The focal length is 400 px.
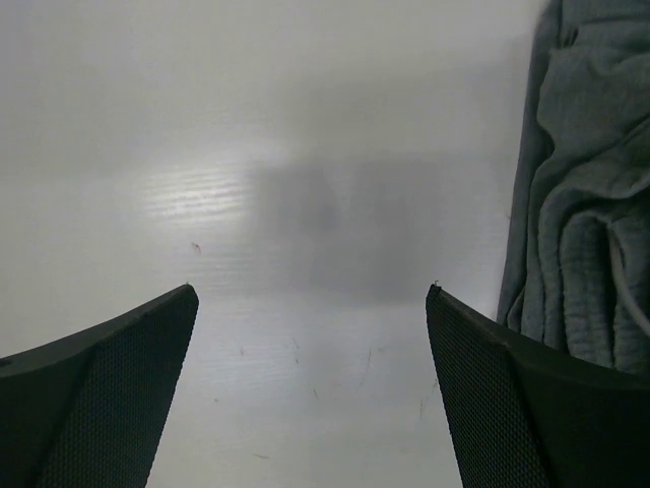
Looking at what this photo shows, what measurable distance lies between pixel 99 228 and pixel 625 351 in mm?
348

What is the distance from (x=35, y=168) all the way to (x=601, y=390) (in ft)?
1.020

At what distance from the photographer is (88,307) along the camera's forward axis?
277mm

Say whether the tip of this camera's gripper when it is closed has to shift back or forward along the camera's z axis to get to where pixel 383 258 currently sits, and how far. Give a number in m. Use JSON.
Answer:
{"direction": "forward", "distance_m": 0.127}

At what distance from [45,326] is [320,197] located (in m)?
0.214

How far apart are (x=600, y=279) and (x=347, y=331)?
6.56 inches

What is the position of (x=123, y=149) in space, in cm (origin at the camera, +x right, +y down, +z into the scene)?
(-13.0, -6.3, 25.5)

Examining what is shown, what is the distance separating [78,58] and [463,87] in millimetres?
241

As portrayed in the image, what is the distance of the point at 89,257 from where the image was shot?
26.9 centimetres

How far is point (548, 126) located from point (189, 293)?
0.230 meters

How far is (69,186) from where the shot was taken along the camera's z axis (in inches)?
10.18

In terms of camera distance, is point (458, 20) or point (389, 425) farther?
point (389, 425)

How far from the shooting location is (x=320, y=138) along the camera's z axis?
25.8cm

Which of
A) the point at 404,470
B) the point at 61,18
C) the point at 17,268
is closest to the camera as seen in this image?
the point at 61,18

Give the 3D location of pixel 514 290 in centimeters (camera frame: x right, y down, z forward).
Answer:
(13.4, 3.0, 28.1)

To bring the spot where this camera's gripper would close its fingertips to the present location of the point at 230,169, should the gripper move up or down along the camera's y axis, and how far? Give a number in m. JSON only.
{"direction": "up", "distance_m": 0.068}

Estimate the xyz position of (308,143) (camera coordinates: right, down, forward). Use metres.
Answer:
(-0.011, -0.067, 0.258)

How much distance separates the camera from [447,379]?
12.2cm

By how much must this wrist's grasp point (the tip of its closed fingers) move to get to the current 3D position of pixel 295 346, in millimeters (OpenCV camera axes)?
(-16, 54, 138)

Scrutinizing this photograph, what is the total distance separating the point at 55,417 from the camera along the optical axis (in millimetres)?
72

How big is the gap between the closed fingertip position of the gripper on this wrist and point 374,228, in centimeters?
13.1

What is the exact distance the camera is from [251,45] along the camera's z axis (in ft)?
0.802

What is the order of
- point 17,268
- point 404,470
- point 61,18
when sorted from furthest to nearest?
point 404,470, point 17,268, point 61,18

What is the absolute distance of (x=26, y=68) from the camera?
0.243 metres

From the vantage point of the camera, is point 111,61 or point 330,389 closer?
point 111,61

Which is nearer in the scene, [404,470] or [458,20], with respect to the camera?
[458,20]

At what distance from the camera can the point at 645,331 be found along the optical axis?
0.734 feet
